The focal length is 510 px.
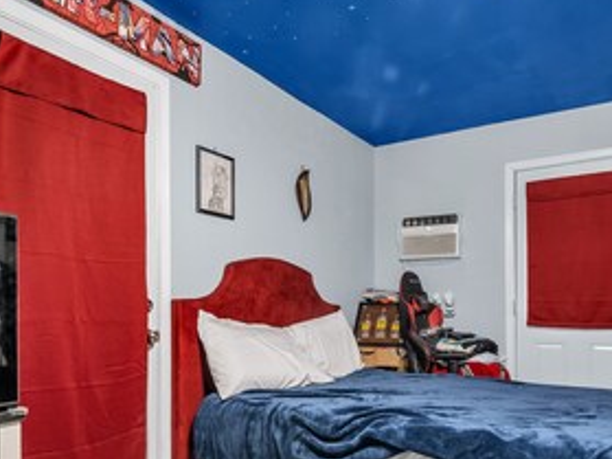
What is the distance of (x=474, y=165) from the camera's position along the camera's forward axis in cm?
430

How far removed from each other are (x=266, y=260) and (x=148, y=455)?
1.37 meters

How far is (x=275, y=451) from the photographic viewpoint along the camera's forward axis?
211cm

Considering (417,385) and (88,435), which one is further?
(417,385)

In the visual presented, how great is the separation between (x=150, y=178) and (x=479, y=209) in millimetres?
2722

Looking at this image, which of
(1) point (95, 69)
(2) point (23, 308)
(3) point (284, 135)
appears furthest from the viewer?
(3) point (284, 135)

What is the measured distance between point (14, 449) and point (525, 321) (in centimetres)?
357

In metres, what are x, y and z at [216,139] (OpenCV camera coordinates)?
(-0.50, -0.48, 3.04)

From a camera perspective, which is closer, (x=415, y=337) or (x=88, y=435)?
(x=88, y=435)

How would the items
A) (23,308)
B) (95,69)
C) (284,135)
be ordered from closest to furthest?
1. (23,308)
2. (95,69)
3. (284,135)

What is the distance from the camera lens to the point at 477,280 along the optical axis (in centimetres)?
414

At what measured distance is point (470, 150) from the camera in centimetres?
433

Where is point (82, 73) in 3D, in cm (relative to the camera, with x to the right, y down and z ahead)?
(-92, -61, 225)

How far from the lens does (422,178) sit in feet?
14.9

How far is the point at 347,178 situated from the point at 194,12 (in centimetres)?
197

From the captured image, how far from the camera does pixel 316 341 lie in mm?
3164

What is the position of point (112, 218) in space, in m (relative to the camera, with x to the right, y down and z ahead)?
(-0.85, -0.02, 2.31)

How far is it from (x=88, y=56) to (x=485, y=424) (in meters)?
2.24

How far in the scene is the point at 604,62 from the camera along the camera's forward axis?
10.6 ft

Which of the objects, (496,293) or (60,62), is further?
(496,293)

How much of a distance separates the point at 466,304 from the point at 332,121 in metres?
1.82

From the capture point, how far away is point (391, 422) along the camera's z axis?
1943mm

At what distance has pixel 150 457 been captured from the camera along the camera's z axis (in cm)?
237
